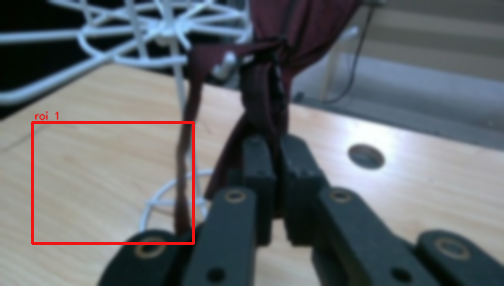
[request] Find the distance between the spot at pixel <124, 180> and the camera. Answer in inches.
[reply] about 12.8 inches
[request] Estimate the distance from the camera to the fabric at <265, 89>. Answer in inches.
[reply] about 3.8 inches
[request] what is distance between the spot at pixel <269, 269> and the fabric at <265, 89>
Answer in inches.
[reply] about 8.2 inches
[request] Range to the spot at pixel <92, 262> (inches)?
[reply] about 9.8 inches
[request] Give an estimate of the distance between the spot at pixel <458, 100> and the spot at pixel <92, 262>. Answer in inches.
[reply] about 81.9 inches
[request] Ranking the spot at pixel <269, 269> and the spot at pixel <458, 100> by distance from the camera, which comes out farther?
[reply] the spot at pixel <458, 100>
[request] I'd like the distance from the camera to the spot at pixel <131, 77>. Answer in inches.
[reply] about 20.3 inches
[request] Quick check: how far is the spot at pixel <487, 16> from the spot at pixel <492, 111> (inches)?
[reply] about 30.2 inches
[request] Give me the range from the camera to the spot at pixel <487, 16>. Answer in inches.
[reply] about 42.4 inches
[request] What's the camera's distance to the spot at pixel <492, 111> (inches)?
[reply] about 61.7 inches
